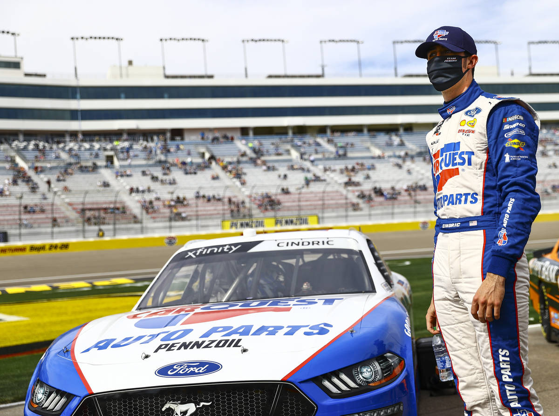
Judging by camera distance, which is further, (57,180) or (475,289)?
(57,180)

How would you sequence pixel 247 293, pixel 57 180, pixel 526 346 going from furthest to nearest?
pixel 57 180
pixel 247 293
pixel 526 346

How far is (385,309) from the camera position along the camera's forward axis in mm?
3354

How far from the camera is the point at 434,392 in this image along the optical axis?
14.3 feet

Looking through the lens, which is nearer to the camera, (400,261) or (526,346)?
(526,346)

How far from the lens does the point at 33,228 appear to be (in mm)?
26375

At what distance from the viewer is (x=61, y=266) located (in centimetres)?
2145

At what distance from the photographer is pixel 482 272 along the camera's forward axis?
2275mm

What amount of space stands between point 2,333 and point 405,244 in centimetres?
1870

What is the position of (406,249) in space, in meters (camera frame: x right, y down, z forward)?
(4.90, 1.61, 21.92)

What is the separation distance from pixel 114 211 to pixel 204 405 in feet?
89.5

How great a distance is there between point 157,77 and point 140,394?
6815 cm

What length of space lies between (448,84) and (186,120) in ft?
205

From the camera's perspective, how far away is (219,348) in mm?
2701

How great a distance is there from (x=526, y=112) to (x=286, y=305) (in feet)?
5.74

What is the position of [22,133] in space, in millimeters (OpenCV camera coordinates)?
(-26472, -7632, 58719)

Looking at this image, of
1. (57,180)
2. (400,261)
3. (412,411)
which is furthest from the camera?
(57,180)

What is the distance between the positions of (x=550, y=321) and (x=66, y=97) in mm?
61468

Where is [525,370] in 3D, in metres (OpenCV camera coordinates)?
(0.98, 0.64, 2.26)

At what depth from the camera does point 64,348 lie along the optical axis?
123 inches

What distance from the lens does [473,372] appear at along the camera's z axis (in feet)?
7.87

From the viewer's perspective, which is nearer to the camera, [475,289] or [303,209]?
[475,289]

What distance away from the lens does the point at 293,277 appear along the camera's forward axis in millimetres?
4102
